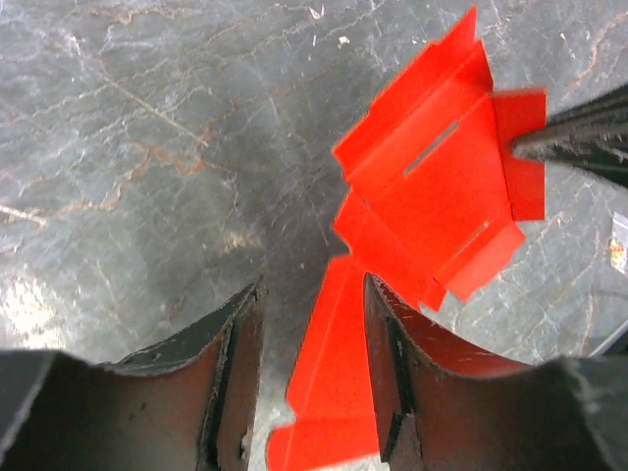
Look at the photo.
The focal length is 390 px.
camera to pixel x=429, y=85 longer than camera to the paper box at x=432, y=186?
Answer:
no
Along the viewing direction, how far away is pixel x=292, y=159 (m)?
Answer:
I'd say 0.244 m.
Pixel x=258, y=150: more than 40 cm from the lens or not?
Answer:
no
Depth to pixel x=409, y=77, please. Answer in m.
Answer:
It's 0.149 m away.
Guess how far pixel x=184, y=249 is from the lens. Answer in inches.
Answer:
That's 8.4 in.
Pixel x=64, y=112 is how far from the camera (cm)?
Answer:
Approximately 18.6 cm.
